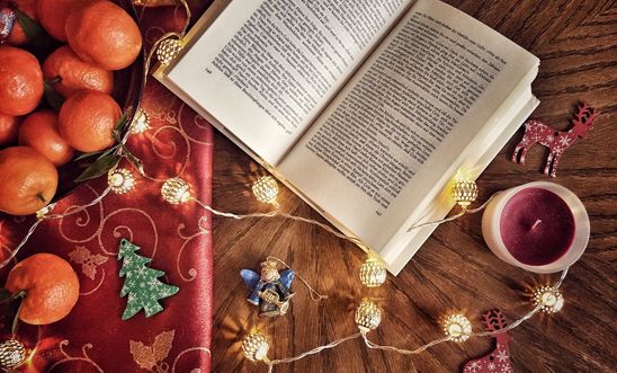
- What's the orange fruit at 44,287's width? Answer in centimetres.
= 5.7
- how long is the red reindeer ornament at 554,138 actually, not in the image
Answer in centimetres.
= 8.1
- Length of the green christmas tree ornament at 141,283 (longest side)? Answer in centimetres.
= 7.0
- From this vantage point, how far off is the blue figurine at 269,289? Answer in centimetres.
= 78.2
